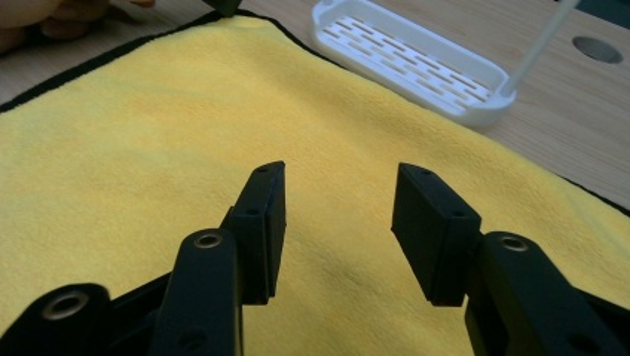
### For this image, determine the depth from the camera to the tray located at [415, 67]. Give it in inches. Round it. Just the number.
10

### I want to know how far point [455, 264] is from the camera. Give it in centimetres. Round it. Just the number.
8

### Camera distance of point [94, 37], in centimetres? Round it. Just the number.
25

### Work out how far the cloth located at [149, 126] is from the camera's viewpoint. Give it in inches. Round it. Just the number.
8

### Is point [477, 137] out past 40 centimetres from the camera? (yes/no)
No

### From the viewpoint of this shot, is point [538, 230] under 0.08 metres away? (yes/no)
No

